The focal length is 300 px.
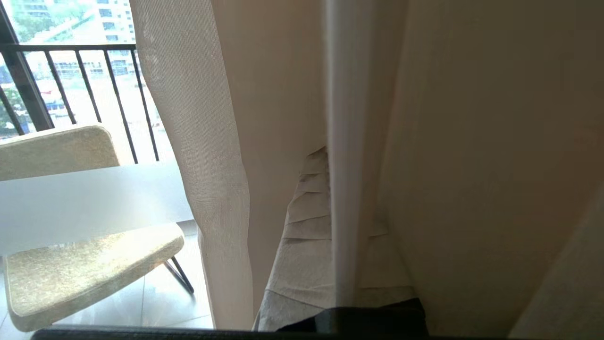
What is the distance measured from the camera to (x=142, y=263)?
1.226 meters

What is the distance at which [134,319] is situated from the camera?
1.399 m

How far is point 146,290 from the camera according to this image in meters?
1.519

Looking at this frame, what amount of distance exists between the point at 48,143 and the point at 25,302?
635 millimetres

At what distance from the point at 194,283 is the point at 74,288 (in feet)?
1.771

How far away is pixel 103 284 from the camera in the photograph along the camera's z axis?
1138 millimetres

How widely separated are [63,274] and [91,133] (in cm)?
61.5

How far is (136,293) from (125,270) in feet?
1.342

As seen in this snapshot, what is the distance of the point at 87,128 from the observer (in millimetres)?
1367

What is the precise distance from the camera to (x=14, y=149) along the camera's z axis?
122.0 cm

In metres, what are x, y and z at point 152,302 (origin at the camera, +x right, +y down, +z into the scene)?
(-0.735, 0.614, 1.473)

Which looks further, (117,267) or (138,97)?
(138,97)

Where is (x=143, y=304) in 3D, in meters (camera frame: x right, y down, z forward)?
(-0.774, 0.622, 1.463)

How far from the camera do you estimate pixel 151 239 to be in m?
1.291

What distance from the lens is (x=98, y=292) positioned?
3.696 feet
